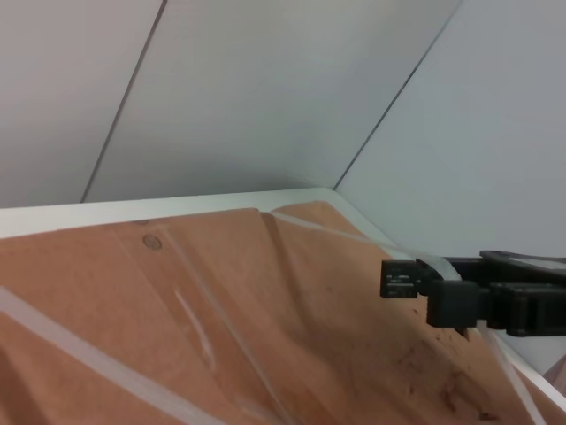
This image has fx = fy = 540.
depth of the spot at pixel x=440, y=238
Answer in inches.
About 30.0 in
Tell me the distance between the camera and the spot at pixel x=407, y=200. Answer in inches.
About 31.1 in
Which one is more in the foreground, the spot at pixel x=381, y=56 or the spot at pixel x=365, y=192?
The spot at pixel x=381, y=56
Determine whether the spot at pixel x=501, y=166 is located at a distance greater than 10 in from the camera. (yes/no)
Yes
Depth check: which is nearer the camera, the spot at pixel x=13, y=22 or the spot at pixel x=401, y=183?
The spot at pixel x=13, y=22
